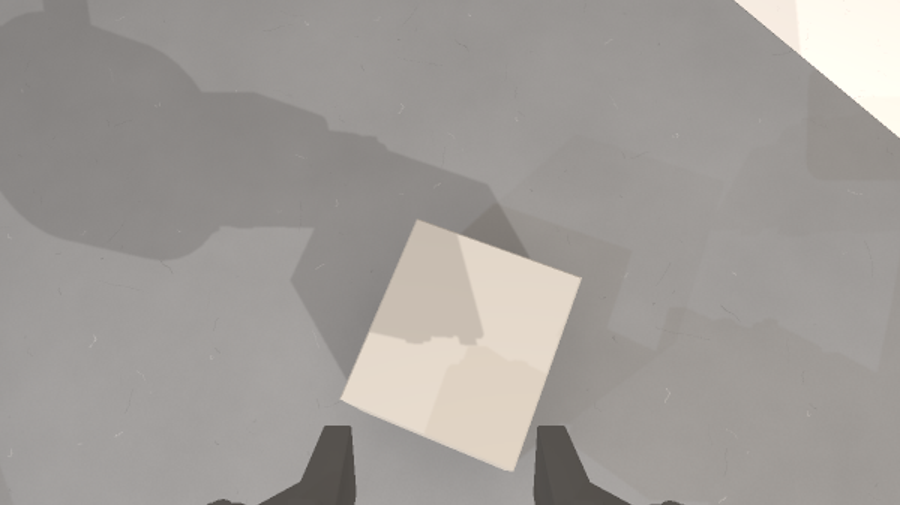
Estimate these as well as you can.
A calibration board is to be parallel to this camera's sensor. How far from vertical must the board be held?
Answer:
72°.
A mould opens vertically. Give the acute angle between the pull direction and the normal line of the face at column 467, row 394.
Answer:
0°.
